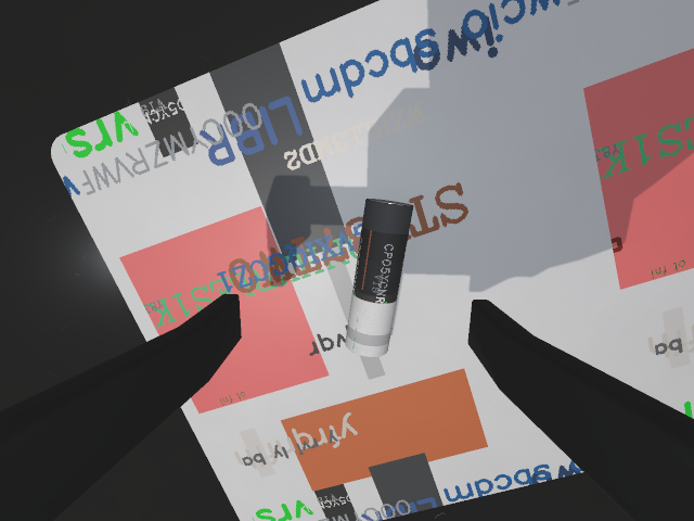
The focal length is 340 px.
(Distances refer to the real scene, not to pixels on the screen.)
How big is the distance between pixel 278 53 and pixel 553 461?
0.821ft

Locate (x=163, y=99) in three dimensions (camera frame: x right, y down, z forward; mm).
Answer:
(-82, -72, 153)

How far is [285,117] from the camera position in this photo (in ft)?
0.500

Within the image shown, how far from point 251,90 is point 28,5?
0.101 m

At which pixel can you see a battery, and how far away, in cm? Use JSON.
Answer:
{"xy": [377, 276], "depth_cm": 14.6}

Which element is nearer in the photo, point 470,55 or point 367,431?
point 470,55

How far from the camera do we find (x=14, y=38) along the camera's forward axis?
0.491 feet

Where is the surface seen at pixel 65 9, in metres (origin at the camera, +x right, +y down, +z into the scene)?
(-0.121, -0.108, 0.146)

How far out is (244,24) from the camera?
145 millimetres

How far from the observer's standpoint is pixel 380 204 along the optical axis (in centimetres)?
14.0

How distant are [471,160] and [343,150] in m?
0.058

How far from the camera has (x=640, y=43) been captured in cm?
14.0

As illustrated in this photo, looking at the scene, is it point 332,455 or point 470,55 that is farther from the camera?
point 332,455

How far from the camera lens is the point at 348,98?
0.490 feet

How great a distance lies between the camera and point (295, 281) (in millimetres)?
170

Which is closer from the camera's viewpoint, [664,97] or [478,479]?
[664,97]

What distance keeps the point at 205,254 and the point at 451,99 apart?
5.32 inches

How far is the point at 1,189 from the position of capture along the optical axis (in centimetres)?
16.6
